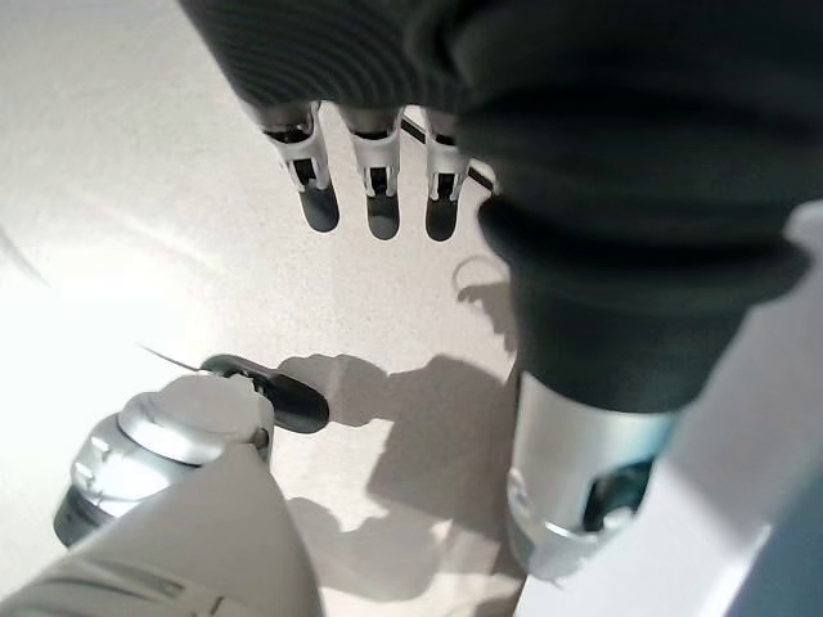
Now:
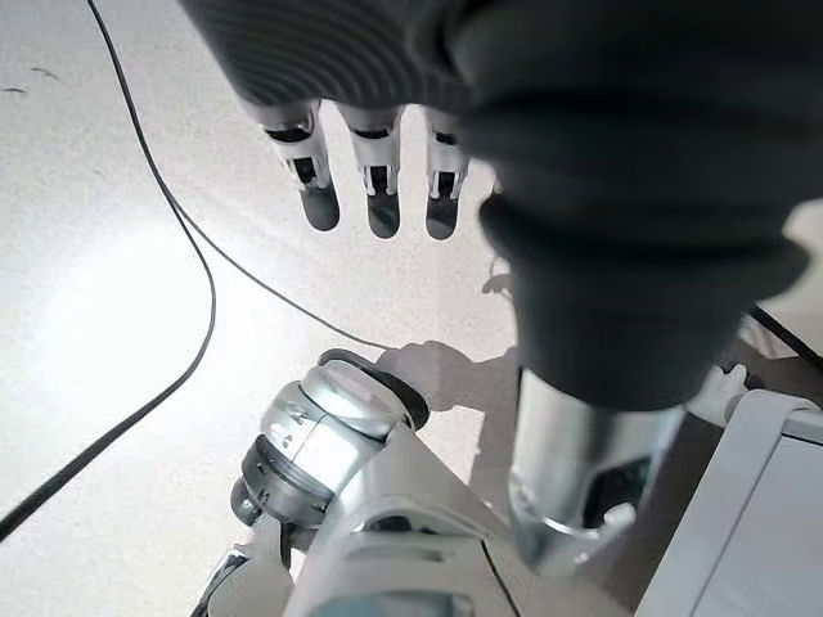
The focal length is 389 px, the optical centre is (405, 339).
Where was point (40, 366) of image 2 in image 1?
out of view
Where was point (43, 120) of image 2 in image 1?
out of view
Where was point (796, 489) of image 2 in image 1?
[672, 441]
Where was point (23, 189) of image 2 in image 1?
out of view
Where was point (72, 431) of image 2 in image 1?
out of view
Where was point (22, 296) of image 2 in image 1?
out of view
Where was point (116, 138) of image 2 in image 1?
out of view
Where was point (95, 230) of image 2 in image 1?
out of view
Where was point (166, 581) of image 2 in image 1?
out of view
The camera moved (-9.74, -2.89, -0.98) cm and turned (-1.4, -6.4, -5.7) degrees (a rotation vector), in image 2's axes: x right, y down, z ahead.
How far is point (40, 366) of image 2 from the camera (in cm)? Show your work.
Same point in image 1: out of view, so can't triangulate
Estimated depth ≈ 54.5 cm
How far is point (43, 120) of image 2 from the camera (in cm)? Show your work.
Same point in image 1: out of view, so can't triangulate
Estimated depth ≈ 56.2 cm
